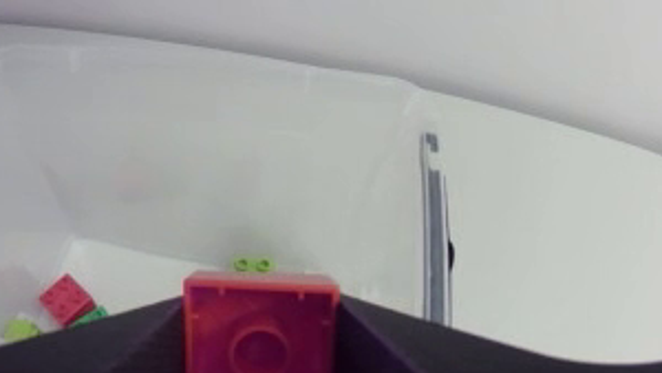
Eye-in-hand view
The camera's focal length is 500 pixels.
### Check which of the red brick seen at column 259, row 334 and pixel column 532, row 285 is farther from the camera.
pixel column 532, row 285

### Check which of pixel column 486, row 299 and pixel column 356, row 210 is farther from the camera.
pixel column 486, row 299

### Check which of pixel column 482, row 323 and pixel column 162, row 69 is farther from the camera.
pixel column 482, row 323

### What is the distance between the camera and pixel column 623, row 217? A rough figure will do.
46 cm

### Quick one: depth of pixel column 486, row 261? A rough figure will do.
41 cm

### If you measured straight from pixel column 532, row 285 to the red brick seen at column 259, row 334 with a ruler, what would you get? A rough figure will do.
37 cm

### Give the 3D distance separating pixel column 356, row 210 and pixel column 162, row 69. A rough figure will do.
15 cm

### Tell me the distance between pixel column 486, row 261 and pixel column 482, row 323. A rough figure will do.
6 cm

